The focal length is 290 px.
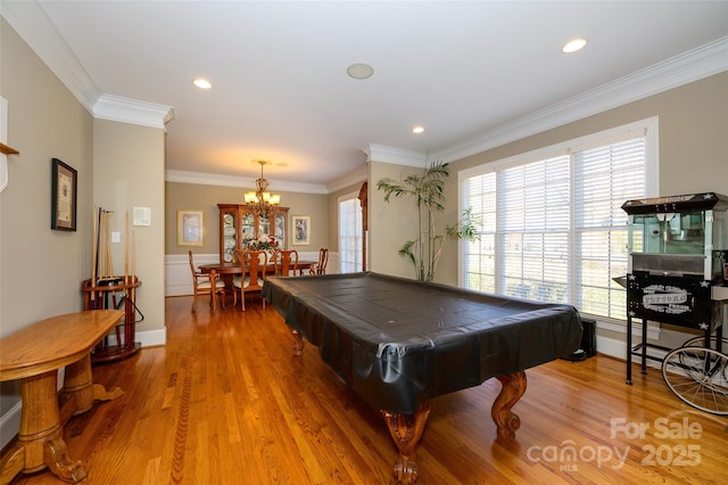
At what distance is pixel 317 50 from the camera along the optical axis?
222 cm

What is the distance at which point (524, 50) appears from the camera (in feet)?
7.33

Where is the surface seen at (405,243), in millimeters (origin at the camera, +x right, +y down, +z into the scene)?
(696, 10, 4828)

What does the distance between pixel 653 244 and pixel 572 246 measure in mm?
718

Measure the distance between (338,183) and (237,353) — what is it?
4.88 metres

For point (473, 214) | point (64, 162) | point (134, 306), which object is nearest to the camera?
point (64, 162)

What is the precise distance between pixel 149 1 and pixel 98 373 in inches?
114

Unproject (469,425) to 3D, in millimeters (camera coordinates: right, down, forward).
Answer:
(670, 1163, 1834)

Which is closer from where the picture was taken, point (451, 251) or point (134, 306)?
point (134, 306)

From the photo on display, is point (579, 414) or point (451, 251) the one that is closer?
point (579, 414)

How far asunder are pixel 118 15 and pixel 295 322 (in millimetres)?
2322

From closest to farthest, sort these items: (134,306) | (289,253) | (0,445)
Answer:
1. (0,445)
2. (134,306)
3. (289,253)

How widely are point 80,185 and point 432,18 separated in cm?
330

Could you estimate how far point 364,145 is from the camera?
440 centimetres

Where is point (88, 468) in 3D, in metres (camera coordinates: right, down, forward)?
(-1.41, 1.15, 1.47)

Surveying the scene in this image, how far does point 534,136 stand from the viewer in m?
3.48

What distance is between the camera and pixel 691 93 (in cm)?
239

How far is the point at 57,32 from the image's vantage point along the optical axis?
2010 mm

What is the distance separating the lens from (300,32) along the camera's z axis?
2033 millimetres

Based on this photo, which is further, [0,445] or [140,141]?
[140,141]

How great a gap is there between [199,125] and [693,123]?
498 cm

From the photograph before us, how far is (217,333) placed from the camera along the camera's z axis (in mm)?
3662

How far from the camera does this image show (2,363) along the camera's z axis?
4.11ft
